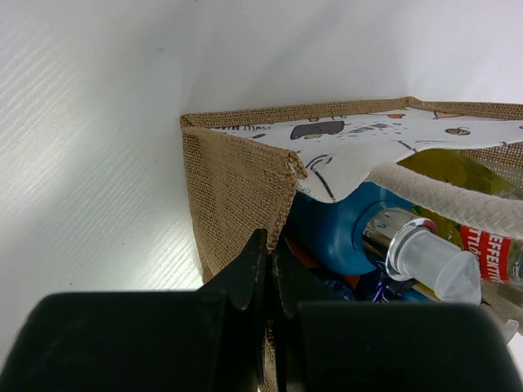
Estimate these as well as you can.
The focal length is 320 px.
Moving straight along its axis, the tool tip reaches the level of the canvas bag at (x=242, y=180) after 1.7 centimetres.
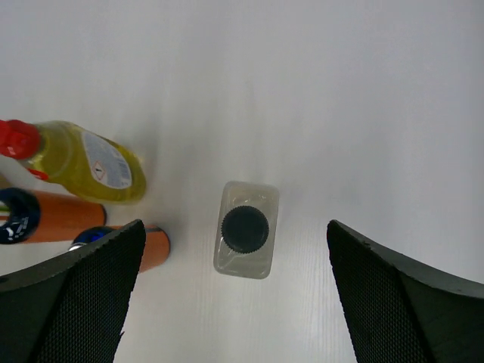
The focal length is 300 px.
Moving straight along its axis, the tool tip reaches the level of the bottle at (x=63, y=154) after 10.3 centimetres.
